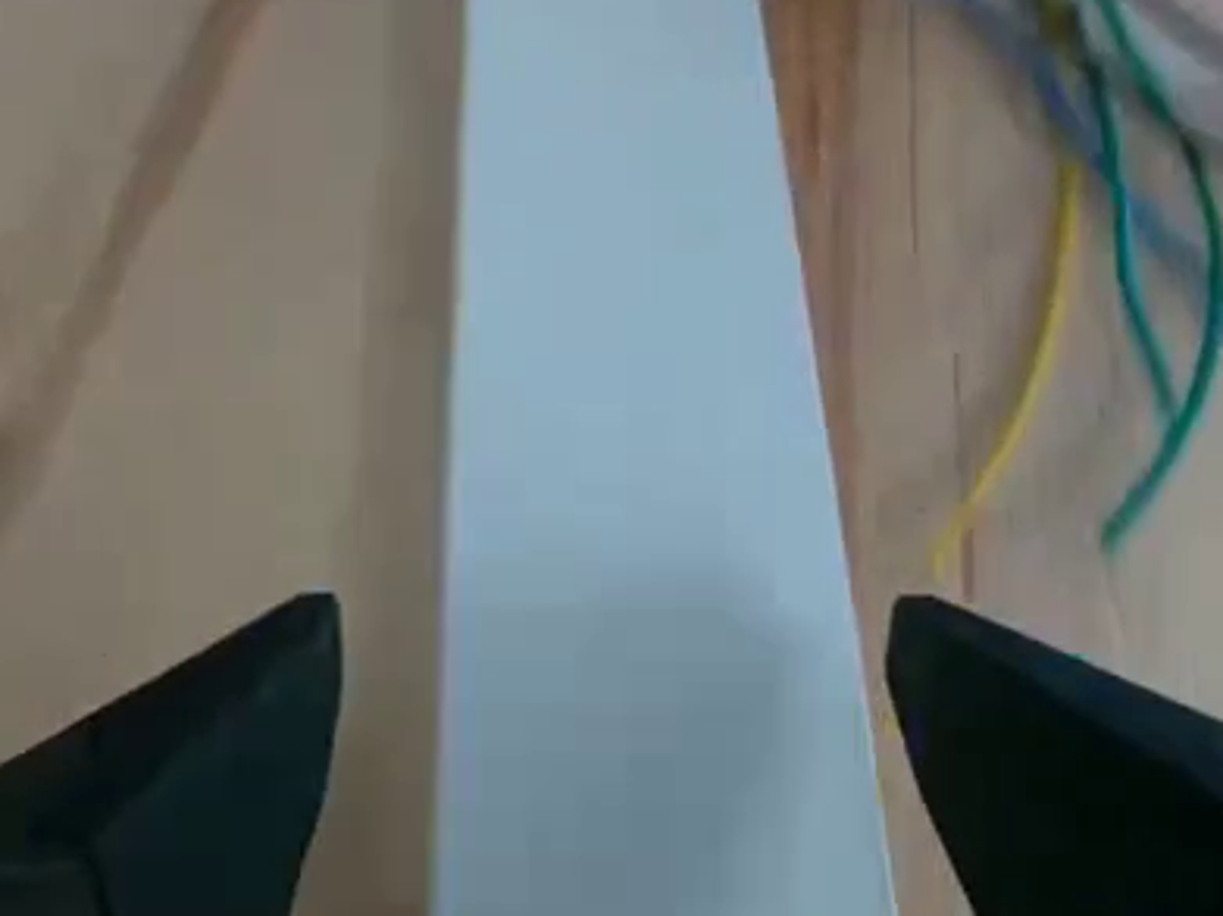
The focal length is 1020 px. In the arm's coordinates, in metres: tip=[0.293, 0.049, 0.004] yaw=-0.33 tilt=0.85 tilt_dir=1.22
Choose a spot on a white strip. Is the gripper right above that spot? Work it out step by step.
White strip: pixel (661, 861)
Going straight down, the gripper lands at: (609, 683)
Gap right in the image: about 0.006 m
Gap up in the image: about -0.020 m
Image right, in the arm's axes = (cos(yaw), sin(yaw)) = (cos(-0.33), sin(-0.33)) = (0.946, -0.324)
Image up, in the arm's axes = (-sin(yaw), cos(yaw)) = (0.324, 0.946)
Move = gap right * image right + gap up * image up = 0.006 * (0.946, -0.324) + (-0.020) * (0.324, 0.946) = (-0.001, -0.021) m
Target = tip + move = (0.293, 0.049) + (-0.001, -0.021) = (0.292, 0.028) m
Length of the move = sqrt((-0.001)^2 + (-0.021)^2) = 0.021 m
Lined up (within 0.02 m)? 0.021 >= 0.02, so no
